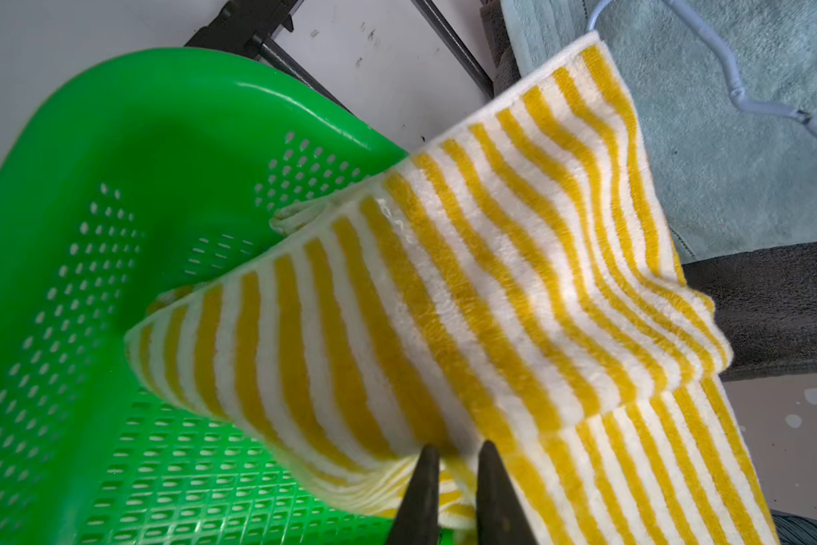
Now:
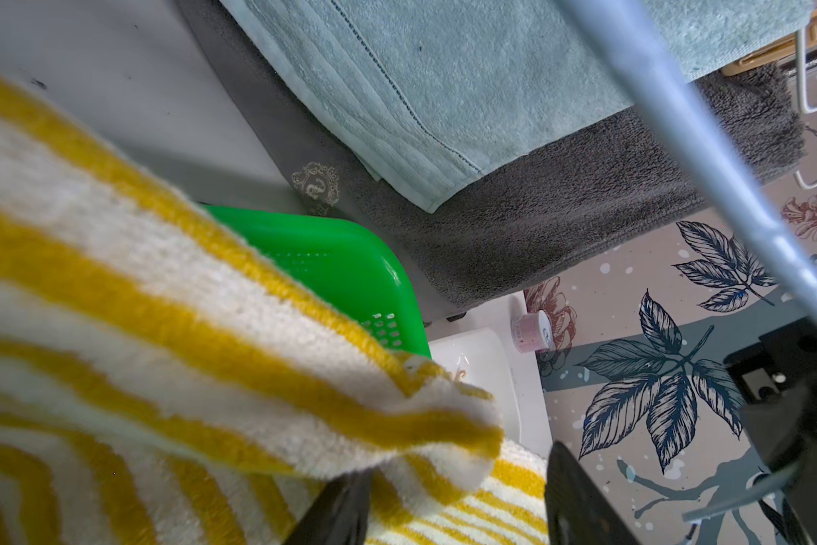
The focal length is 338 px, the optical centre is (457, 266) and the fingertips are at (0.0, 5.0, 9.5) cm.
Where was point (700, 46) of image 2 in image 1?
out of view
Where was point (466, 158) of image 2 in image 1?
[685, 242]
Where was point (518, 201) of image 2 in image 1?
[726, 292]
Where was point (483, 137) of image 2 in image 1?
[713, 226]
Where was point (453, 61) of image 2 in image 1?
[702, 165]
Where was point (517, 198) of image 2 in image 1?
[726, 289]
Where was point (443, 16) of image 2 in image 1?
[702, 133]
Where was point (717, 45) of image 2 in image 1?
out of view
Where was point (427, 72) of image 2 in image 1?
[675, 170]
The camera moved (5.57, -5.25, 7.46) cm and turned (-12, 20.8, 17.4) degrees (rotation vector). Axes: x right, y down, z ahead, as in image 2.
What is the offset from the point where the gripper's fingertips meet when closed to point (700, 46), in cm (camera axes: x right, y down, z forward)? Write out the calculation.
Match in image 1: out of view, so can't triangulate
Depth by eye ≈ 18.6 cm
Right of the camera ≈ 13.4 cm
Down from the camera ≈ -11.3 cm
From the fingertips = (right, down, depth) - fingertips = (13.4, -11.3, 18.6) - (0.0, 5.0, 9.5) = (13.4, -16.3, 9.1) cm
Would closing now pinch that exact spot? no
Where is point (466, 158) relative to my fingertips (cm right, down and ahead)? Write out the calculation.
Match in image 1: (685, 242)
Lens distortion: small
With the camera's turn undone = (685, 242) rotated by (12, -20.8, -17.4) degrees = (519, 134)
Disparity in x = 519 - 466 = 53 px
Pixels from centre = 519 - 457 = 62 px
Depth = (focal length · move right - pixels from centre · move ahead) / disparity = (338 · 5.57 - 62 · 7.46) / 53 = (1882.66 - 462.52) / 53 = 1420.14 / 53 = 26.8 cm
Right of the camera ≈ 0.7 cm
Down from the camera ≈ -8.0 cm
From the fingertips = (right, down, depth) - fingertips = (0.7, -8.0, 26.8) - (0.0, 5.0, 9.5) = (0.7, -13.0, 17.3) cm
Would closing now pinch that exact spot? no
